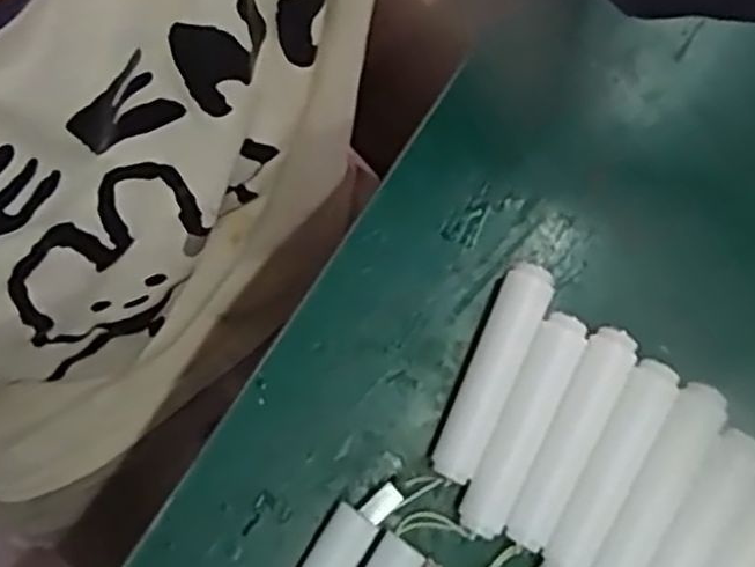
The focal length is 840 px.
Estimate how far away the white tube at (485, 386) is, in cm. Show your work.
Endpoints: (536, 265), (446, 477)
Actual size ≈ 9.1 cm
Size in pixels = √((536 - 446)² + (477 - 265)²) = 230 px
Distance = focal length × actual size / size in pixels = 840 × 9.1 / 230 = 33.2 cm
